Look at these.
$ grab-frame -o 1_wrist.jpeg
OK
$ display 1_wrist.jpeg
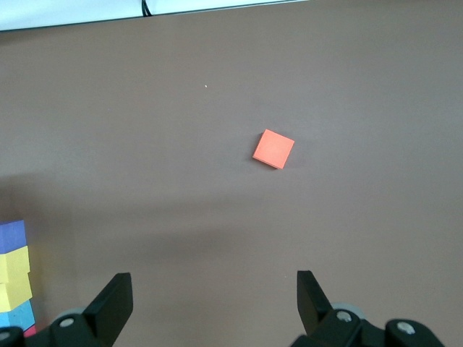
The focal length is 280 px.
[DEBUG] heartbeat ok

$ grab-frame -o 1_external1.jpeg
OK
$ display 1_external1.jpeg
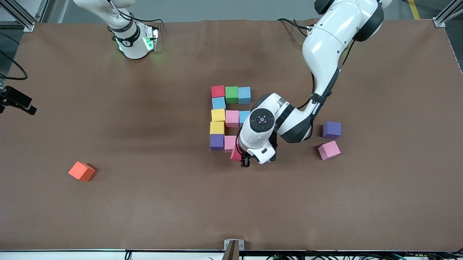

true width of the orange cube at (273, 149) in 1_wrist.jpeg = 0.065m
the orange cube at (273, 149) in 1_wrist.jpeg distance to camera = 0.550m
